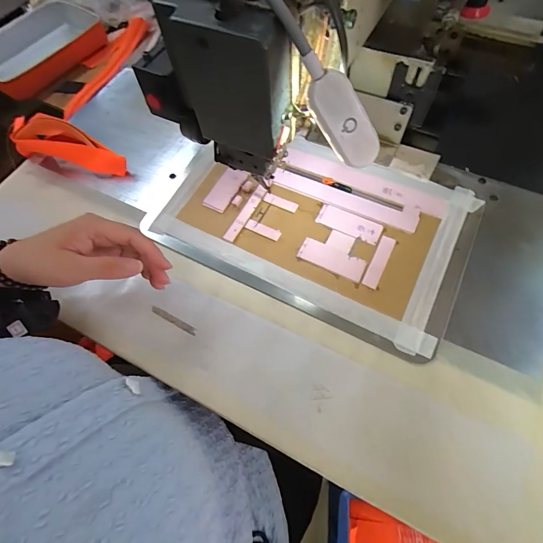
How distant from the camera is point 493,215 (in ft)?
1.53

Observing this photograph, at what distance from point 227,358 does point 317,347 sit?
0.319ft

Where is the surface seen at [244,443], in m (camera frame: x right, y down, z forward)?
(-0.038, 0.235, 0.460)

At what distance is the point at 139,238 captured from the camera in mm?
317

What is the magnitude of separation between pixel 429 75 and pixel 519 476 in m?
0.42

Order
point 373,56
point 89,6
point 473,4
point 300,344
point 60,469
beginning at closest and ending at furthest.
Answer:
point 60,469, point 300,344, point 373,56, point 473,4, point 89,6

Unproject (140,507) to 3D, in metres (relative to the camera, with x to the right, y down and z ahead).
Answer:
(-0.084, 0.150, 0.215)

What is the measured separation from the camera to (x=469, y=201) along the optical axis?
428 millimetres

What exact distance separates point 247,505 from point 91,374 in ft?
0.75

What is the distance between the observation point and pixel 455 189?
1.439ft

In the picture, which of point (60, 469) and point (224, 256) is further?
point (224, 256)

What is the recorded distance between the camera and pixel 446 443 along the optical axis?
0.31m

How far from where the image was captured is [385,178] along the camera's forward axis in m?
0.45

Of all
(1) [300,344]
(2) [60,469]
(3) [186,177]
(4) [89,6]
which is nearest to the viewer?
(2) [60,469]

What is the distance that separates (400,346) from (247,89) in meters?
0.28

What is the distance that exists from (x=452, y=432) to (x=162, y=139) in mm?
526

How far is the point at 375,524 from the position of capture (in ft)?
1.62

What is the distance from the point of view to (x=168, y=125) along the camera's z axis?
526 mm

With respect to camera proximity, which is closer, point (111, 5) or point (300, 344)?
point (300, 344)

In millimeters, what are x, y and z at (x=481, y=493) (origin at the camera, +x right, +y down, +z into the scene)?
(185, 196, 297)

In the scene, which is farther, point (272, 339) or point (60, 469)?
point (272, 339)

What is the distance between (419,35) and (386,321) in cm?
40.8

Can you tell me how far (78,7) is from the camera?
0.74 metres
